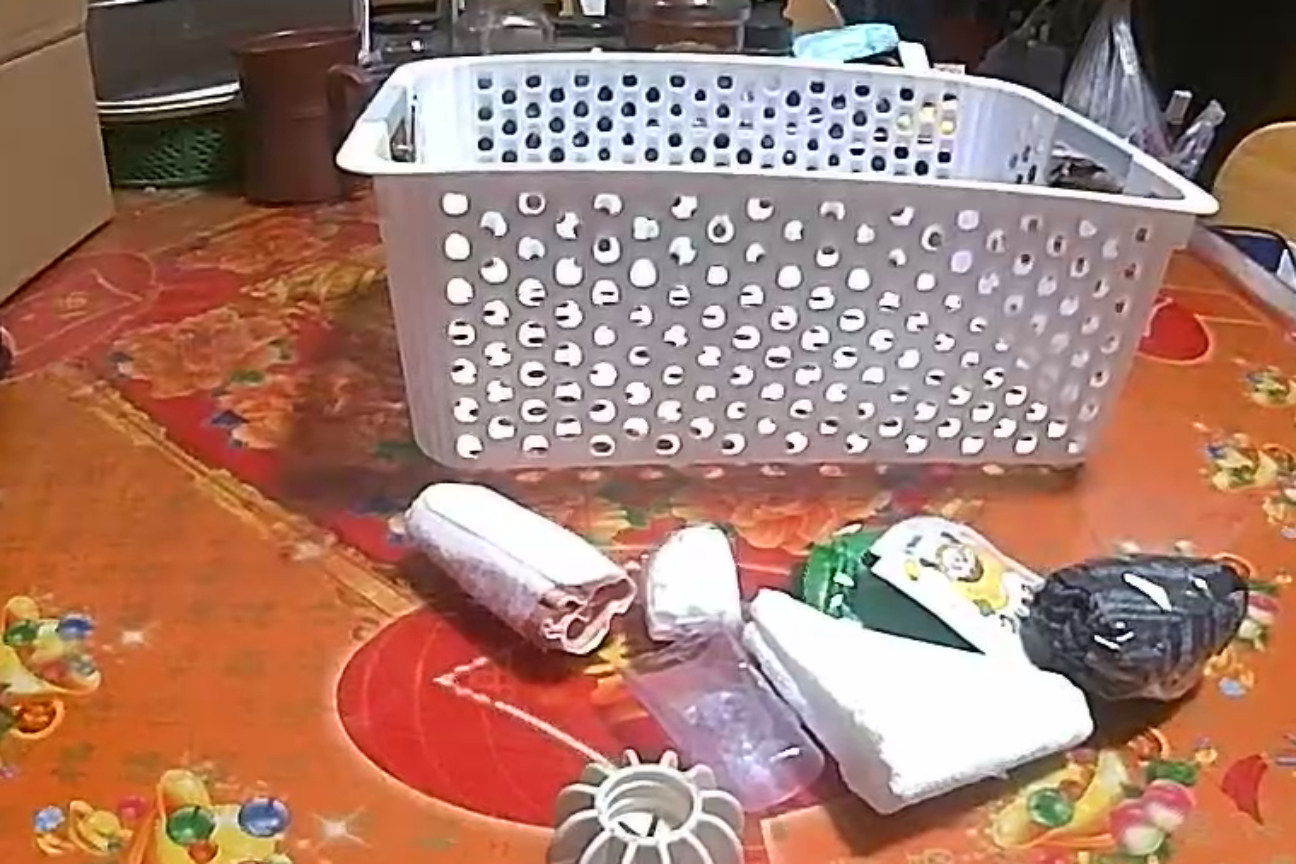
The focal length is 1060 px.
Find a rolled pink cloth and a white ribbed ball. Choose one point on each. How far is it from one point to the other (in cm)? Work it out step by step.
Rolled pink cloth: pixel (518, 572), depth: about 30.0 cm
White ribbed ball: pixel (649, 851), depth: about 21.6 cm
Gap across the image: about 6.9 cm
Depth gap = 30.0 - 21.6 = 8.4 cm
Distance = sqrt(gap across the image^2 + depth gap^2) = sqrt(6.9^2 + 8.4^2) = 10.9 cm
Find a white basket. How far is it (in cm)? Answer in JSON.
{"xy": [757, 304], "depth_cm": 32.5}
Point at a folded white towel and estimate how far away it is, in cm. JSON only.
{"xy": [919, 697], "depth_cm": 26.1}
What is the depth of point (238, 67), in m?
0.59
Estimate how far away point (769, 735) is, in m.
0.26
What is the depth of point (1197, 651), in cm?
27.4
